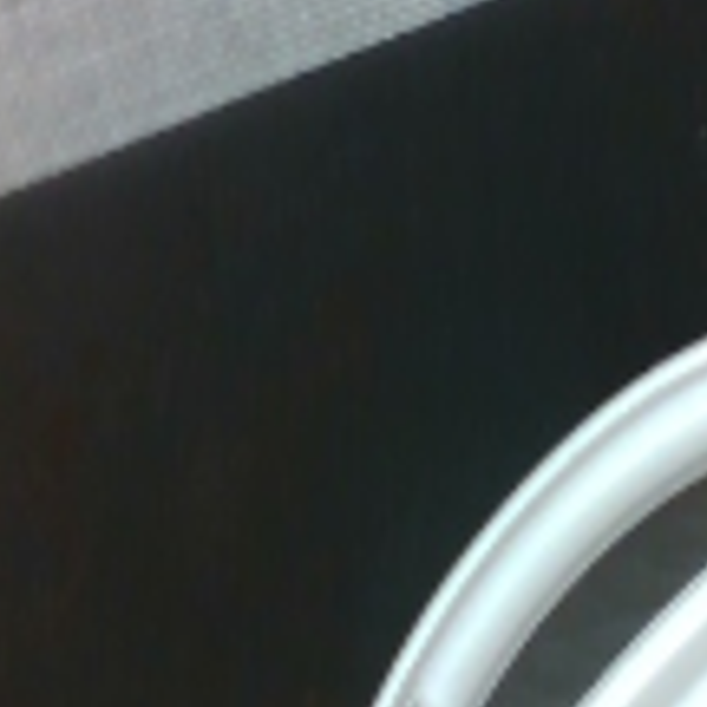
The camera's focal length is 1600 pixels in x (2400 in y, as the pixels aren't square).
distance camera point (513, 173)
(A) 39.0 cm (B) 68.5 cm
(A)
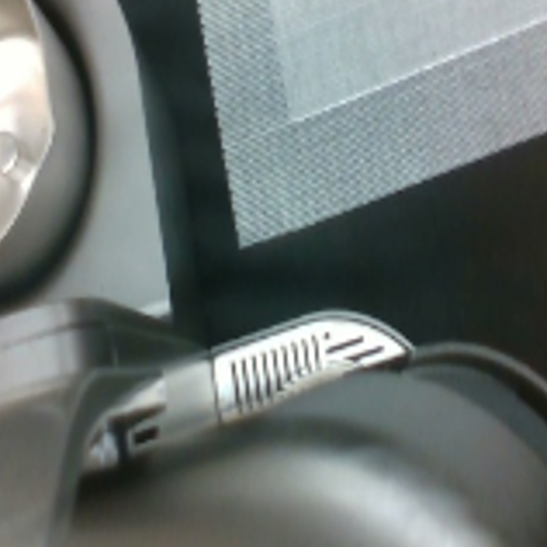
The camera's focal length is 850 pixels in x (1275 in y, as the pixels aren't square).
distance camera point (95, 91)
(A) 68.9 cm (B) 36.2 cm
(B)
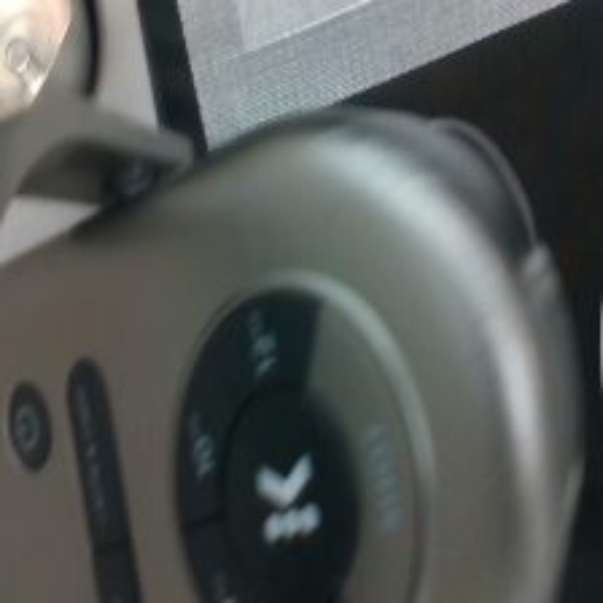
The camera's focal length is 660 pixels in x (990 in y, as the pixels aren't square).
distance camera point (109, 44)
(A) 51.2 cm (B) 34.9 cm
(B)
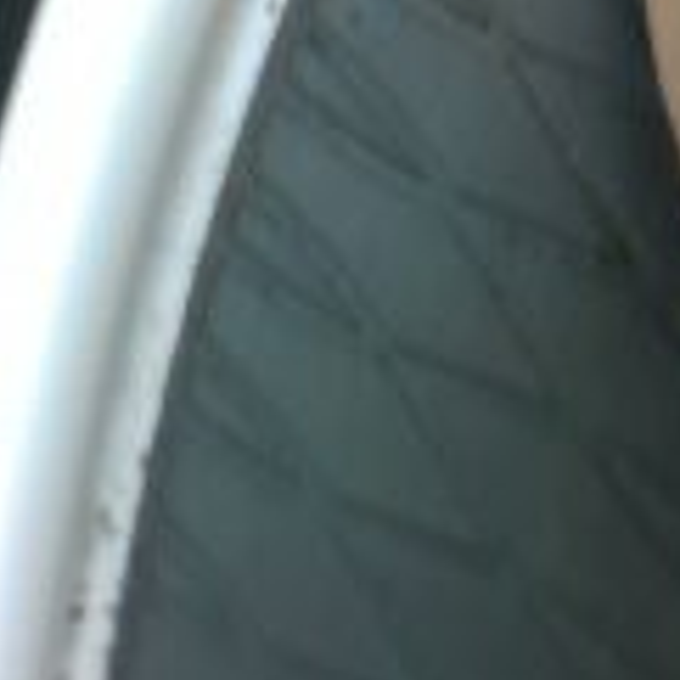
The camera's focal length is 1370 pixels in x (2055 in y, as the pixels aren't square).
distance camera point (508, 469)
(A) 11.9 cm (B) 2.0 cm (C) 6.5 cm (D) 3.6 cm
(A)
